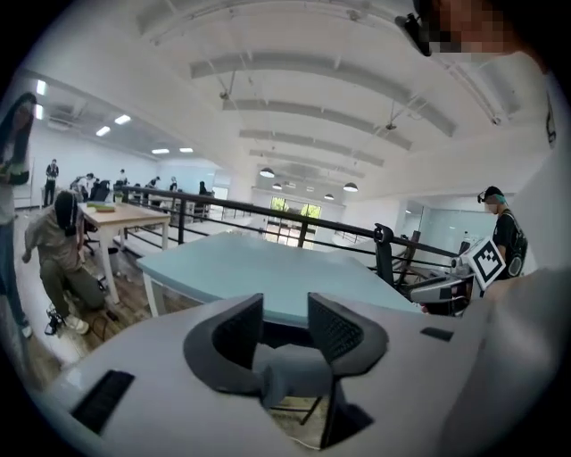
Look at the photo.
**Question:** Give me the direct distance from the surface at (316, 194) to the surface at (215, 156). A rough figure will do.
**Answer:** Close to 4.5 meters.

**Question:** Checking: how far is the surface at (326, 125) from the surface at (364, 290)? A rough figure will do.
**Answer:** Close to 4.3 meters.

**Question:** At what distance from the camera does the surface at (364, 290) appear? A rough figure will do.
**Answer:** I'd say 0.6 meters.

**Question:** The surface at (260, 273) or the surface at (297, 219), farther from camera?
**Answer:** It would be the surface at (297, 219).

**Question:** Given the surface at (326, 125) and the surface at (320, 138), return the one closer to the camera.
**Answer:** The surface at (326, 125), it seems.

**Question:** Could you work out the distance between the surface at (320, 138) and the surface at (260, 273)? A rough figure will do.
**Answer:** Around 4.9 meters, point to point.

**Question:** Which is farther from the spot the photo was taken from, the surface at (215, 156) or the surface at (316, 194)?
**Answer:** The surface at (316, 194) is the farther one.

